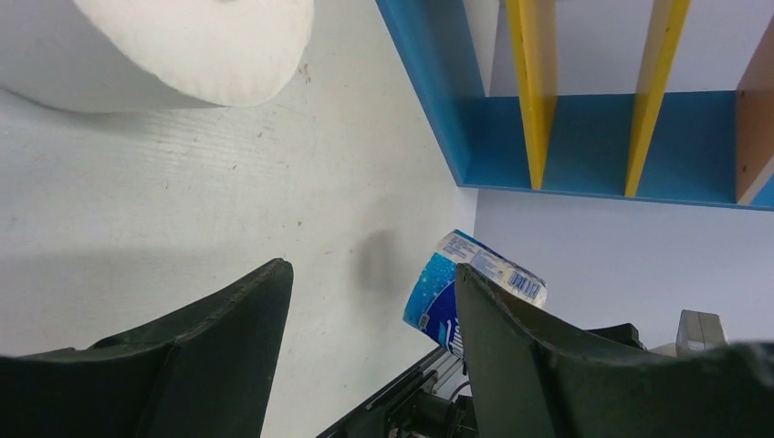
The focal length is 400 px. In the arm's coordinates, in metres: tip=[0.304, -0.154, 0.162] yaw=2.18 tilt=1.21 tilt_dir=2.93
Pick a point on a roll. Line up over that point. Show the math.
Roll: at (100, 55)
Going straight down, the gripper lands at: (130, 228)
Offset right in the picture ≈ -0.053 m
Offset up in the picture ≈ 0.072 m
Picture right, in the arm's axes = (cos(yaw), sin(yaw)) = (cos(2.18), sin(2.18)) = (-0.572, 0.820)
Picture up, in the arm's axes = (-sin(yaw), cos(yaw)) = (-0.820, -0.572)
Move = offset right · picture right + offset up · picture up = -0.053 · (-0.572, 0.820) + 0.072 · (-0.820, -0.572) = (-0.029, -0.085) m
Target = tip + move = (0.304, -0.154) + (-0.029, -0.085) = (0.275, -0.239) m
Distance to move = √((-0.029)² + (-0.085)²) = 0.090 m
Lined up before the move (within 0.02 m)? 0.090 ≥ 0.02, so no
